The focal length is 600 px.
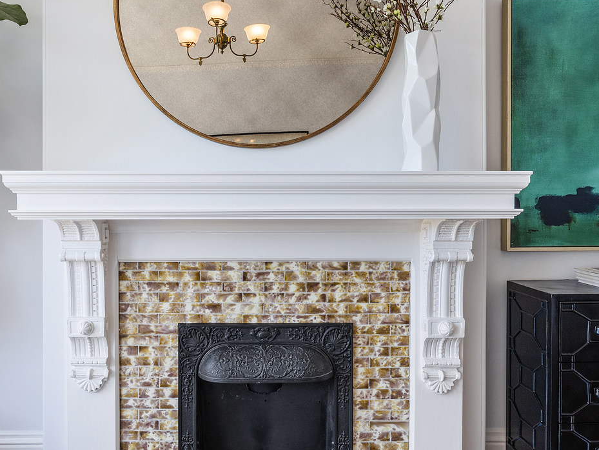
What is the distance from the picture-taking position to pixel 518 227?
2.48m

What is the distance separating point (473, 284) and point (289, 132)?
908mm

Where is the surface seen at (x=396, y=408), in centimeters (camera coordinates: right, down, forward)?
(34, 65, 213)

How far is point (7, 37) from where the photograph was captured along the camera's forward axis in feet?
7.68

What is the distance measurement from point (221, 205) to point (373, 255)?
593 millimetres

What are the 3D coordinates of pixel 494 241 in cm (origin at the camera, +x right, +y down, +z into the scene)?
(80, 7, 252)

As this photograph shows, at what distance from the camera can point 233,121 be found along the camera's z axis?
210 cm

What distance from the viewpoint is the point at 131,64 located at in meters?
2.07

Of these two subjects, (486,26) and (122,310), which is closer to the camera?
(122,310)

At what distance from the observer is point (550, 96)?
2480 mm

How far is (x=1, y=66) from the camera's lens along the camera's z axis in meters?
2.34

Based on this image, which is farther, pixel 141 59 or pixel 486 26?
pixel 486 26

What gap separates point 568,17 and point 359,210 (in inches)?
53.0

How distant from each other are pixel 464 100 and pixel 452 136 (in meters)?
0.14

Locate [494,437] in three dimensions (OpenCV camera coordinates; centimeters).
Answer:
(80, 88, 252)

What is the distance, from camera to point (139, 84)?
2.08 metres

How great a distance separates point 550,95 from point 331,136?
0.99 m

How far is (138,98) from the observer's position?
2.10 meters

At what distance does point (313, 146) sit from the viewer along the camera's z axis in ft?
7.00

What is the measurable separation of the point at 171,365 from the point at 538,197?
5.25 ft

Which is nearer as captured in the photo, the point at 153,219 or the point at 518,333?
the point at 153,219
